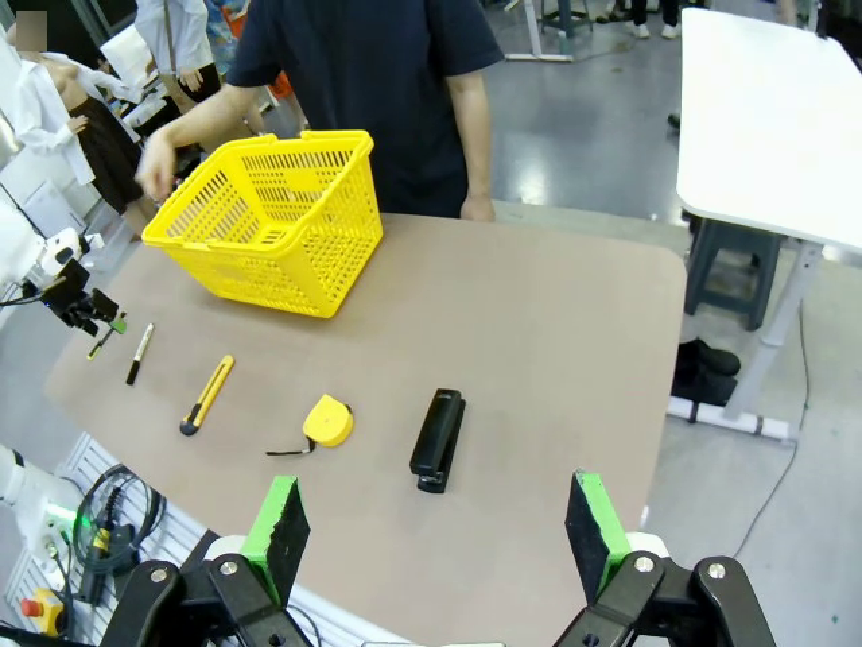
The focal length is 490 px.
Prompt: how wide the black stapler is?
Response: 40 mm

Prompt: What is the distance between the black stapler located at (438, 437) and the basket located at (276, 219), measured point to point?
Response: 594 mm

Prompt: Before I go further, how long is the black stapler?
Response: 117 mm

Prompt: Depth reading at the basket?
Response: 905 mm

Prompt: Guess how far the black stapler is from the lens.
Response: 528 mm

